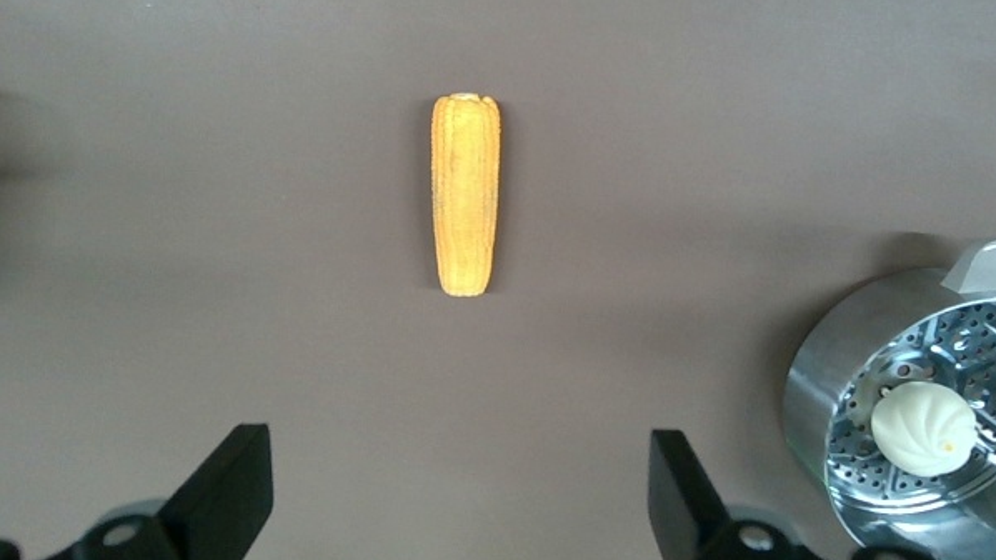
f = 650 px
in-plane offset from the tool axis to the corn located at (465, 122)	Left 1.7 cm / up 8.6 cm.
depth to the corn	45.9 cm.
